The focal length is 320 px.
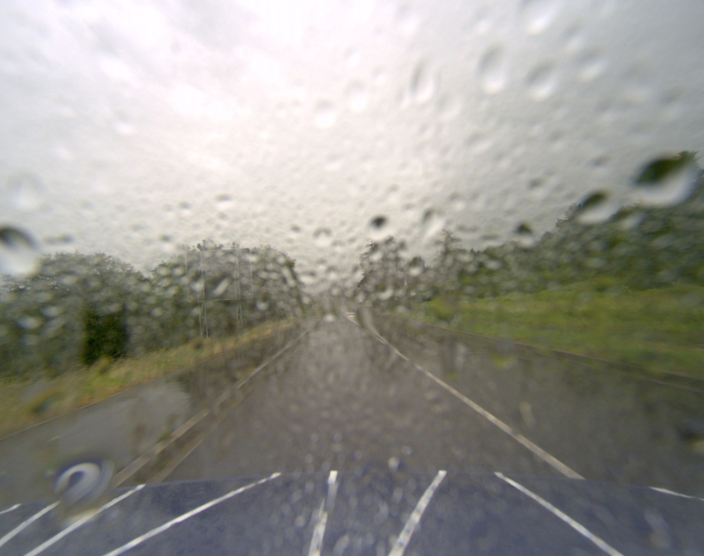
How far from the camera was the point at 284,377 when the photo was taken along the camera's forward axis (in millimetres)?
7367

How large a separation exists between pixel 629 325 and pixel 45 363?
3503cm

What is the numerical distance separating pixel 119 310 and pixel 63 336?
389 cm

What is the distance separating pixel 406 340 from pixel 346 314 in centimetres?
3379

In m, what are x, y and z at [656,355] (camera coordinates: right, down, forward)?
(6.12, 1.60, 6.75)

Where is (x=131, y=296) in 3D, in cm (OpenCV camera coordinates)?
(-2055, 177, 2853)

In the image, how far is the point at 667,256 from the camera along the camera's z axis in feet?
146

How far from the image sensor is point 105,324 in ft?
83.5

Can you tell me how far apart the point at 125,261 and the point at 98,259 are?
9.16ft

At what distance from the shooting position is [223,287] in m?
17.2

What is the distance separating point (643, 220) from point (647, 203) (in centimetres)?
220

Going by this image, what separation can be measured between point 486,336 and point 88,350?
97.6ft

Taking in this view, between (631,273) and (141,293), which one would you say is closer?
(141,293)

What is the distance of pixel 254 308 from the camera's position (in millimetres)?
44195

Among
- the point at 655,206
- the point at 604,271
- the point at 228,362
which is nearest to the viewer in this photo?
the point at 228,362

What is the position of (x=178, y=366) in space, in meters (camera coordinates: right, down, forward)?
(-4.51, 2.30, 7.86)

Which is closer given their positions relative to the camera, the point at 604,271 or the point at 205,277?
the point at 205,277

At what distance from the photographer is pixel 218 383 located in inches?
258

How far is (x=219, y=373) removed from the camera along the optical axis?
24.4ft

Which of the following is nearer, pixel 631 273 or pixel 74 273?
pixel 74 273

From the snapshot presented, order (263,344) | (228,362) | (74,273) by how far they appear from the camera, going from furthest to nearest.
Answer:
(74,273), (263,344), (228,362)

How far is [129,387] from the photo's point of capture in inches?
230

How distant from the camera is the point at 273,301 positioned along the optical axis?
52.2m
